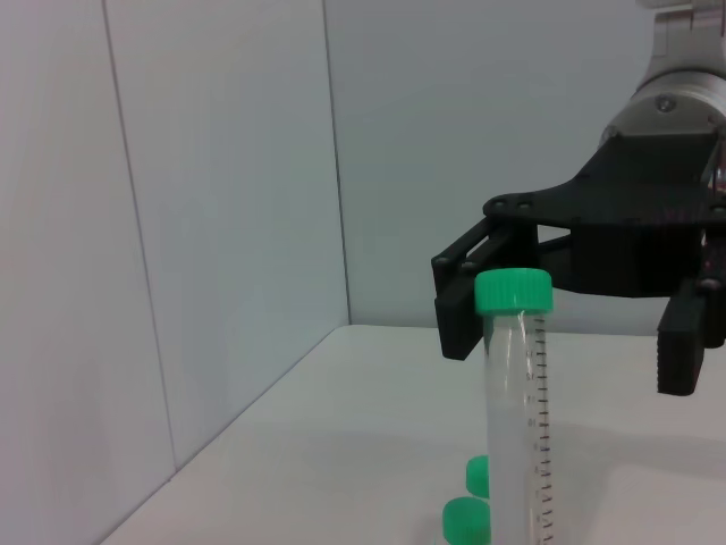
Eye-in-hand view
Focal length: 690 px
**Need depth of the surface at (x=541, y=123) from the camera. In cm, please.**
78.4

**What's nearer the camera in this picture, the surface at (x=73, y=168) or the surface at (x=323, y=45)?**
surface at (x=73, y=168)

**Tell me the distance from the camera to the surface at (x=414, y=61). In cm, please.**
80.9

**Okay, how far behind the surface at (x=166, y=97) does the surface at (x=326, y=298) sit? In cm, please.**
31.3

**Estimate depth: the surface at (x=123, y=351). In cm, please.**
50.6

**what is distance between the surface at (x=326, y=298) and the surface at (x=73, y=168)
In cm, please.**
43.9

